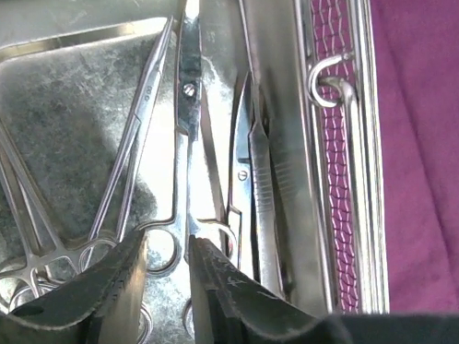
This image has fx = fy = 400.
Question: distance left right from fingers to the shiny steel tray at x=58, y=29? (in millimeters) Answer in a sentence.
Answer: The arm's lateral step to align the jaws with the shiny steel tray at x=58, y=29 is 48 millimeters to the left.

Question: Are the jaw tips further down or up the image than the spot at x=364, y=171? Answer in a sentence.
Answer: The jaw tips are further down in the image.

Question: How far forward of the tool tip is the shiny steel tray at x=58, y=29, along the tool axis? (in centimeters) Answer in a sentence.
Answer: Measured along the approach axis, the fingertips are short of the shiny steel tray at x=58, y=29 by 8.7 centimeters.

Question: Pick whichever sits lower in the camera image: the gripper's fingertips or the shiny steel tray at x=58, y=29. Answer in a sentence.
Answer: The gripper's fingertips are lower in the camera image.

